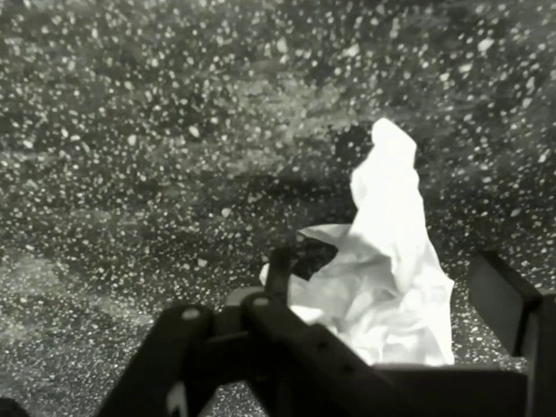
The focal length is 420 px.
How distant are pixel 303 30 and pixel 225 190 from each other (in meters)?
0.074

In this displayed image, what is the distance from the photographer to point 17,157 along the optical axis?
19.2 centimetres

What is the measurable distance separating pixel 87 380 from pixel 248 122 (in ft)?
0.828

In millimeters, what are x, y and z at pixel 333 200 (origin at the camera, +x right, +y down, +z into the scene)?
(23, -3, 176)

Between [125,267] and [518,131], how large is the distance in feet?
0.628

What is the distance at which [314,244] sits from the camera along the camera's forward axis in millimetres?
192

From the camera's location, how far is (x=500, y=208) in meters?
0.163

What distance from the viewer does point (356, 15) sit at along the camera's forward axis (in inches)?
5.15

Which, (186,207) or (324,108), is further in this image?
(186,207)

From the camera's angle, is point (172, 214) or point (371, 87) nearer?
point (371, 87)

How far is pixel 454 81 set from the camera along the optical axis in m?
0.137

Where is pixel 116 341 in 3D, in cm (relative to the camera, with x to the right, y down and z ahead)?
(-10.1, 8.4, 27.4)

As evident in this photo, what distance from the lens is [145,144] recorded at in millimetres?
175

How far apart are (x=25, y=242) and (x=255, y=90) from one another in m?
0.155

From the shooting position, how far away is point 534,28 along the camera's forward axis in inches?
4.85

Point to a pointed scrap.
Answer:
(395, 231)

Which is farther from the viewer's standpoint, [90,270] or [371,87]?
[90,270]

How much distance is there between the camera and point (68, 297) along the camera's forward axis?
0.253 m
